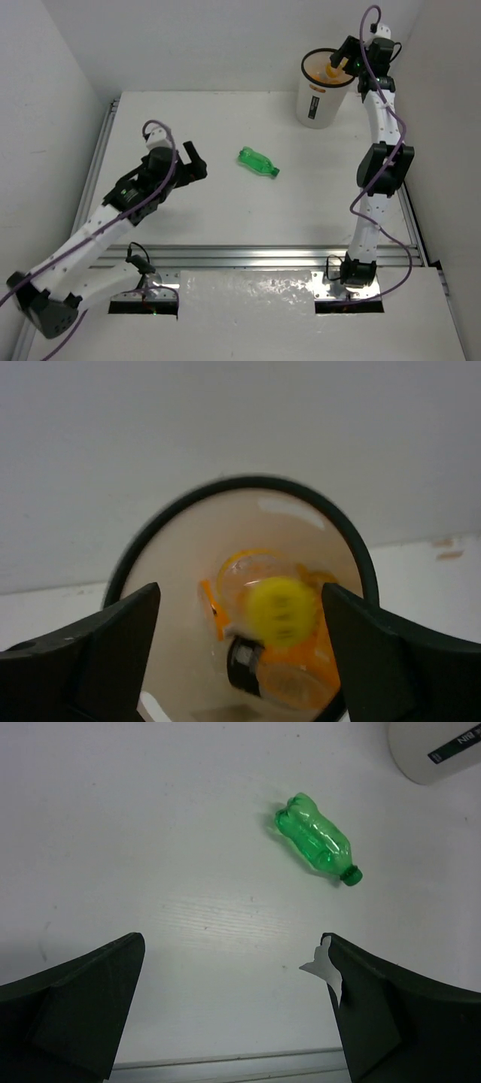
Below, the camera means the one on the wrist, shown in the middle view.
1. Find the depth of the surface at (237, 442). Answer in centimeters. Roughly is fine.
27 cm
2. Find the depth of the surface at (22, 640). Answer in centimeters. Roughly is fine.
58 cm
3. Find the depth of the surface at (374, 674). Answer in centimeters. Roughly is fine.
9 cm
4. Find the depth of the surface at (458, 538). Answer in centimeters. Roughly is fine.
39 cm
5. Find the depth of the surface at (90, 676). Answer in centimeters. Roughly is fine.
8 cm
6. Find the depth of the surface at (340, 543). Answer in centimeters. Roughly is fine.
20 cm
